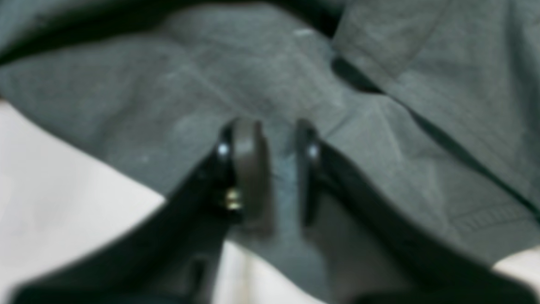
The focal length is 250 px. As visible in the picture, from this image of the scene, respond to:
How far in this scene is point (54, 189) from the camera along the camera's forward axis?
0.421 feet

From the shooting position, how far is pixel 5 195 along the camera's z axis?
0.128 meters

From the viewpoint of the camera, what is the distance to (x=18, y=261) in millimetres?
130

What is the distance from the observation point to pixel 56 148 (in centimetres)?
12.6

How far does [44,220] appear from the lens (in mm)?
129
